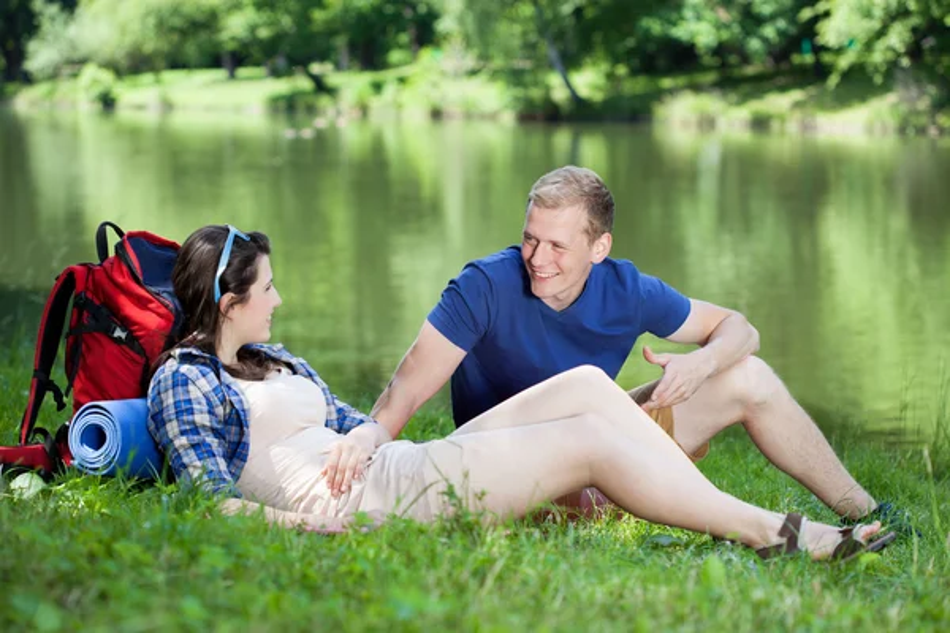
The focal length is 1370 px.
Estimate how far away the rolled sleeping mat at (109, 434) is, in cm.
363.3
